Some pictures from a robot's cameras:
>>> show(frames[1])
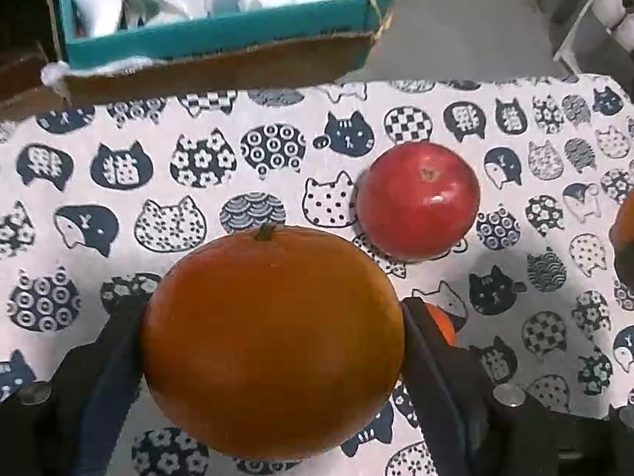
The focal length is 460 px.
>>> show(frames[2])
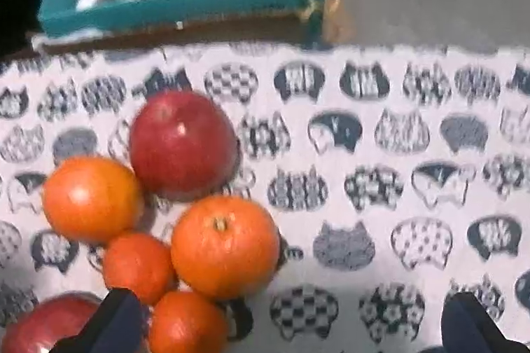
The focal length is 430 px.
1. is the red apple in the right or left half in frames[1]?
right
